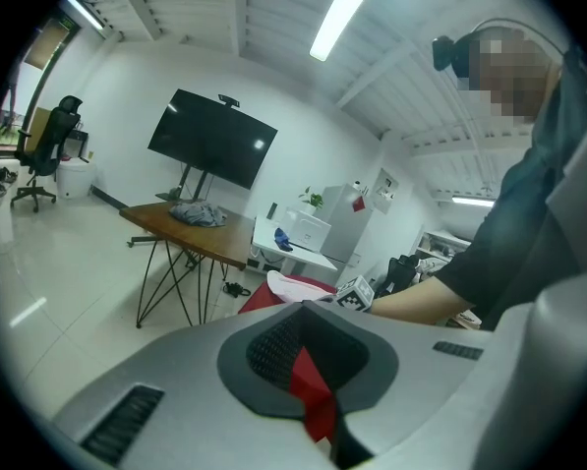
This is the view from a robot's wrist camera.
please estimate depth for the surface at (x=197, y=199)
1.37 meters
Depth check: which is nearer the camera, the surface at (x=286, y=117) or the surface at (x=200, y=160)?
the surface at (x=200, y=160)
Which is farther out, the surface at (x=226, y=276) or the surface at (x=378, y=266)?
the surface at (x=378, y=266)
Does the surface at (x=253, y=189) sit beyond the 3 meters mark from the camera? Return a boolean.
false
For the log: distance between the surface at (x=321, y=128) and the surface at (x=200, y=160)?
1.56 meters
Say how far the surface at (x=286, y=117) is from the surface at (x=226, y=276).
2.10 meters
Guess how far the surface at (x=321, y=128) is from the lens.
1.72 meters
